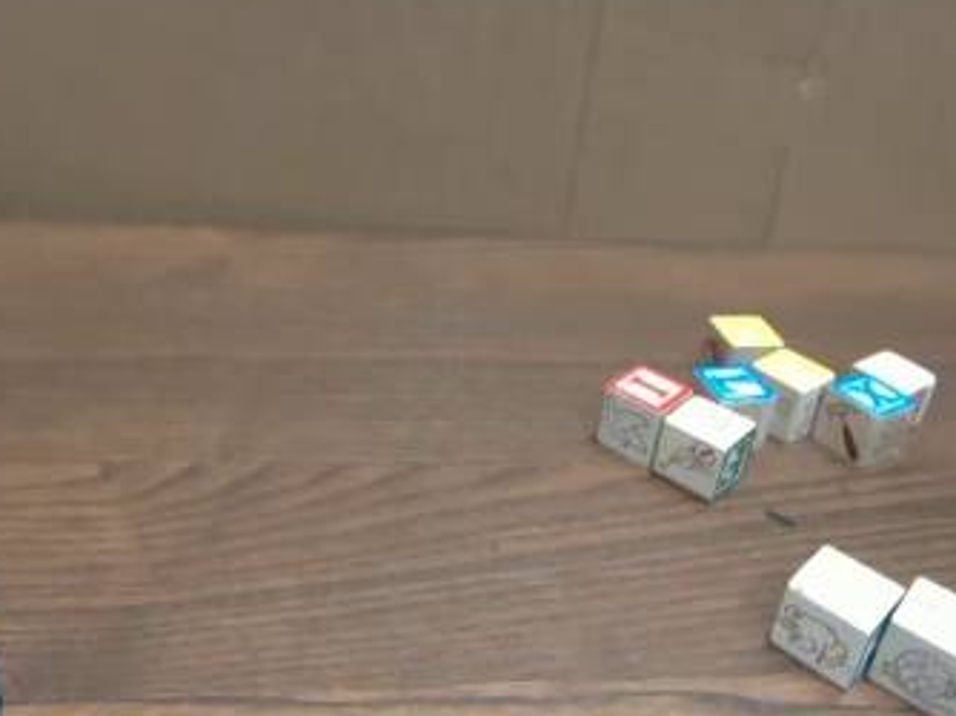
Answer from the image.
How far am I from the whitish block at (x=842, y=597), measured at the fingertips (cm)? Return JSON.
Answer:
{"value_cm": 25.9}
